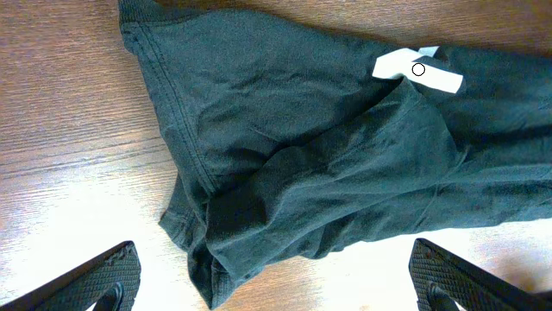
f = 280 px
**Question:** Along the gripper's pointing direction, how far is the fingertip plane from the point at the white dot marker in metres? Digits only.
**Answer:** 0.148

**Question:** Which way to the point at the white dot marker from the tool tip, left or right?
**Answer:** right

